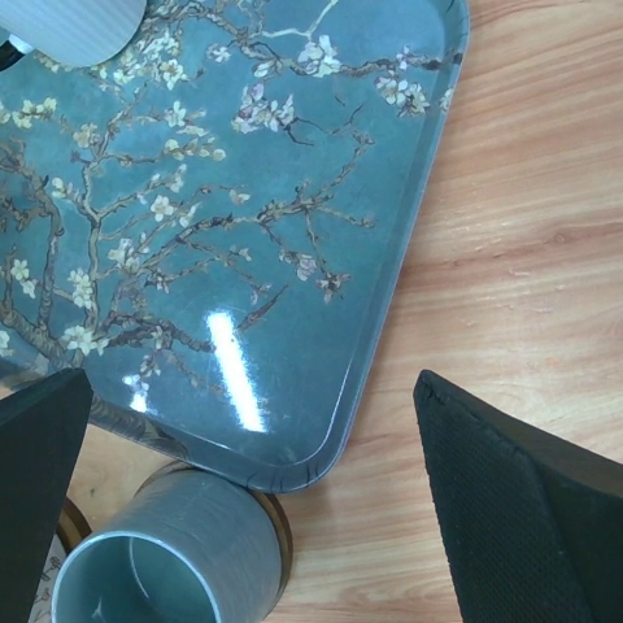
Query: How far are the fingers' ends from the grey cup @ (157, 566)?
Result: approximately 24.5 centimeters
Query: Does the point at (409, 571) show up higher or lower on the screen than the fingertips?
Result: lower
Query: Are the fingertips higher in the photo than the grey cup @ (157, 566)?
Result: yes
